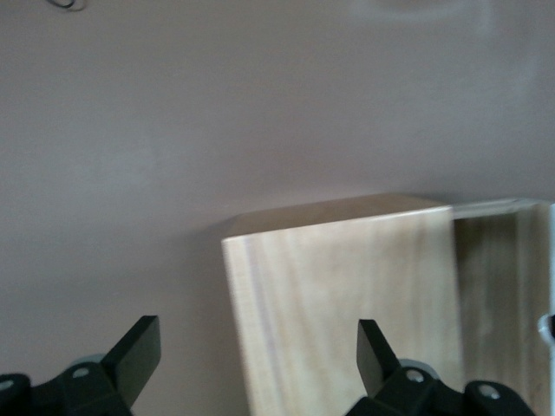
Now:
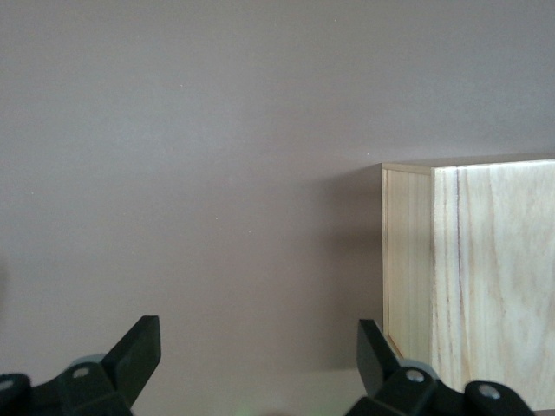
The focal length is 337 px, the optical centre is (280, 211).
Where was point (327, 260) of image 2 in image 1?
[199, 317]
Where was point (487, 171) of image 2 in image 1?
[282, 237]
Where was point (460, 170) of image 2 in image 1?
[253, 239]
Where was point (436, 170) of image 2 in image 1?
[228, 241]
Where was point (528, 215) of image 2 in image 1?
[335, 280]
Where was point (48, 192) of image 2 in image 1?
out of view
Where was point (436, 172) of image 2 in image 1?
[228, 243]
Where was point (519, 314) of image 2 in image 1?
[345, 385]
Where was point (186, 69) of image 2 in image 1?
[33, 135]
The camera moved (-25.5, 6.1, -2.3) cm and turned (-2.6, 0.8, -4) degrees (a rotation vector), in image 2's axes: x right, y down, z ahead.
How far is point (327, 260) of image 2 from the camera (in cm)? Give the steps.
In image 1: (199, 317)
Lens distortion: small
Corrected for the turn = (199, 317) rotated by (2.6, -0.8, 4) degrees = (188, 295)
Shift in x = 188 − 327 = -139 px
Pixels from centre = 188 − 280 = -92 px
Depth = (focal length × move right − pixels from centre × move ahead) ÷ shift = (337 × (-25.5) − (-92) × (-2.3)) ÷ (-139) = (-8593.5 − 211.6) ÷ (-139) = -8805.1 ÷ (-139) = 63.3 cm
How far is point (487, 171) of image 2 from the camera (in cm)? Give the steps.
In image 1: (282, 237)
Lens distortion: small
Corrected for the turn = (282, 237) rotated by (2.6, -0.8, 4) degrees = (276, 222)
Shift in x = 276 − 487 = -211 px
Pixels from centre = 276 − 280 = -4 px
Depth = (focal length × move right − pixels from centre × move ahead) ÷ shift = (337 × (-25.5) − (-4) × (-2.3)) ÷ (-211) = (-8593.5 − 9.2) ÷ (-211) = -8602.7 ÷ (-211) = 40.8 cm
